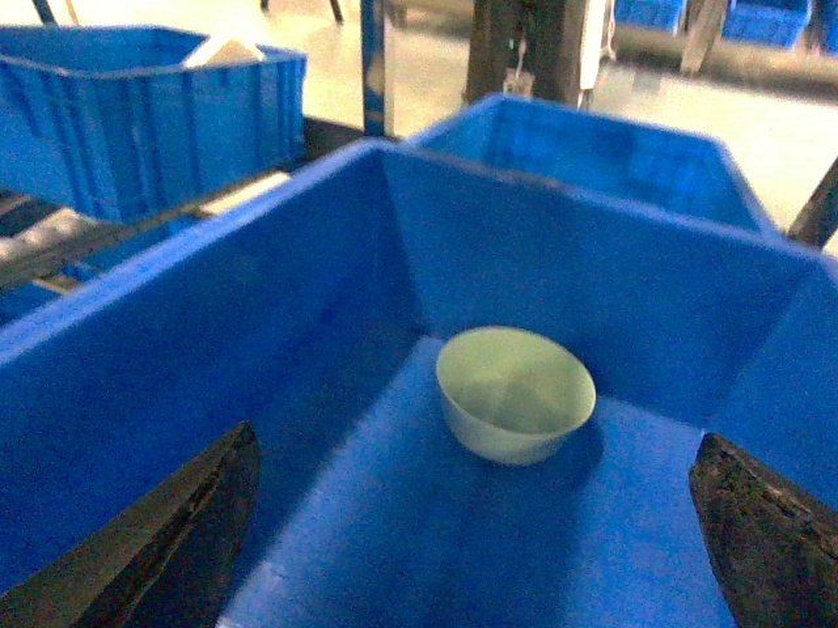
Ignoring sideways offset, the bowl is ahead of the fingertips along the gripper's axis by 28.1 cm.
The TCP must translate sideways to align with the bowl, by 6.2 cm right.
